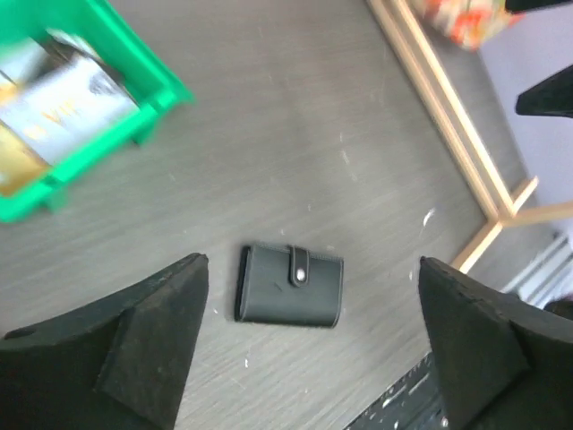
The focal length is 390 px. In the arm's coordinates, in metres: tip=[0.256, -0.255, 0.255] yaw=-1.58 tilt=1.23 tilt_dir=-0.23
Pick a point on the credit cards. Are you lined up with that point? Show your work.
Credit cards: pixel (60, 98)
Spot straight below the gripper: (179, 304)
Gap right in the picture ~ -0.113 m
Gap up in the picture ~ 0.150 m
Picture right, in the arm's axes = (cos(yaw), sin(yaw)) = (cos(-1.58), sin(-1.58)) = (-0.009, -1.000)
Picture up, in the arm's axes = (-sin(yaw), cos(yaw)) = (1.000, -0.009)
Move = gap right * picture right + gap up * picture up = -0.113 * (-0.009, -1.000) + 0.150 * (1.000, -0.009) = (0.151, 0.112) m
Goal = tip + move = (0.256, -0.255) + (0.151, 0.112) = (0.407, -0.143) m
Length of the move = sqrt(0.151**2 + 0.112**2) = 0.188 m
Lined up (within 0.02 m)? 0.188 >= 0.02, so no
